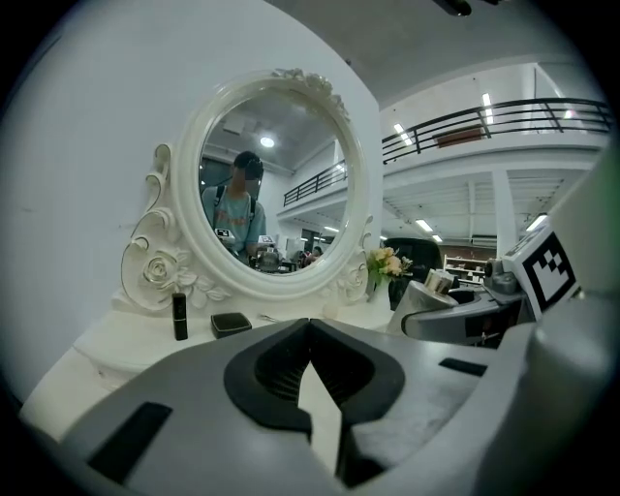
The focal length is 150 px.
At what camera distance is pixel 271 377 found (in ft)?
0.208

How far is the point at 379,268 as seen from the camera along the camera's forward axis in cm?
55.8

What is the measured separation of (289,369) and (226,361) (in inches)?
1.75

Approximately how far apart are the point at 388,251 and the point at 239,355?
63.0cm

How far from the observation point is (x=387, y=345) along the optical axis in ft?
0.214

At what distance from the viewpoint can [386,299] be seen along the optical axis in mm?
584

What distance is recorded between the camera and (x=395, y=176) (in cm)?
183.3

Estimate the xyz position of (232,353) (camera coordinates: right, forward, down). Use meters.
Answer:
(-0.040, 0.060, 0.055)

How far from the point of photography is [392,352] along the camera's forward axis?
58 mm

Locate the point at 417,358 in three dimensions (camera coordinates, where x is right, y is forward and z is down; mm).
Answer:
(50, 49, 52)

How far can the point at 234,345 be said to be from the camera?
0.068 metres

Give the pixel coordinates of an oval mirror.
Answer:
[276, 184]

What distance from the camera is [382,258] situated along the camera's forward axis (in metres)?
0.556
